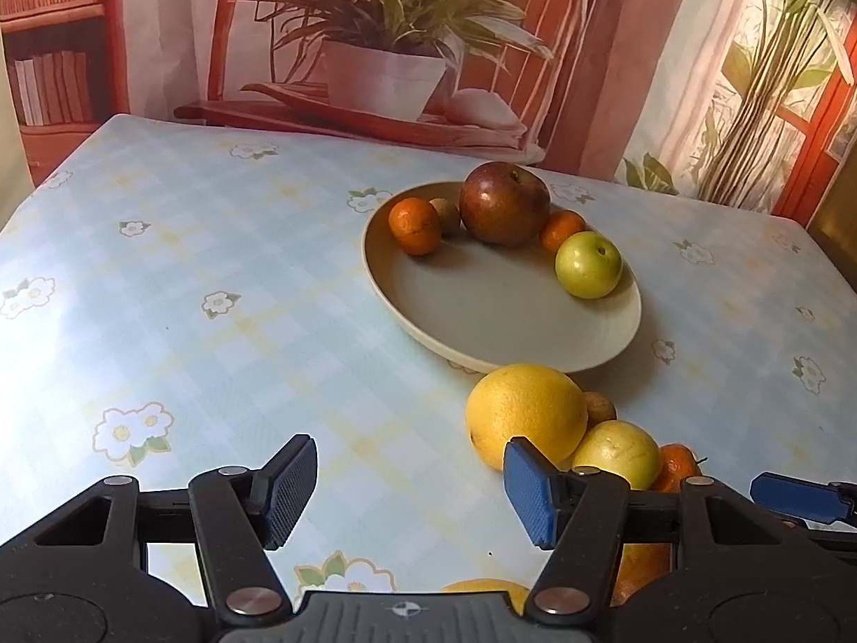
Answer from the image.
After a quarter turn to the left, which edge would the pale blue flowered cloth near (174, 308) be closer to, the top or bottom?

bottom

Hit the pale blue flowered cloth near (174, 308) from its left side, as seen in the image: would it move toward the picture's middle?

yes

